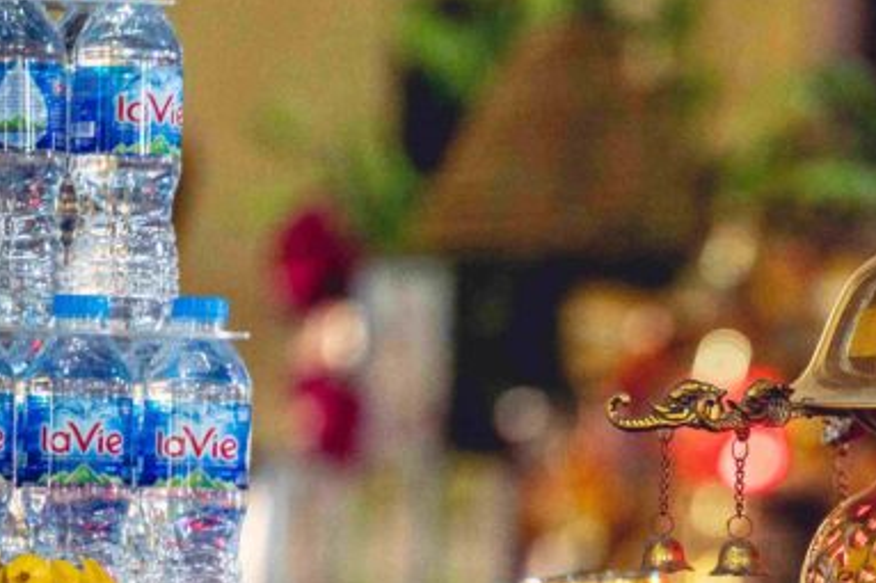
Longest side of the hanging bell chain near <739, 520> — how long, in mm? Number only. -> 75
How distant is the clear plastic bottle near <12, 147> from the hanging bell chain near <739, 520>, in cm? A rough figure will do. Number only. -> 48
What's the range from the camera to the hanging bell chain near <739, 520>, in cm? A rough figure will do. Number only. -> 273
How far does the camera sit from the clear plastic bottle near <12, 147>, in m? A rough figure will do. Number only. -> 2.85
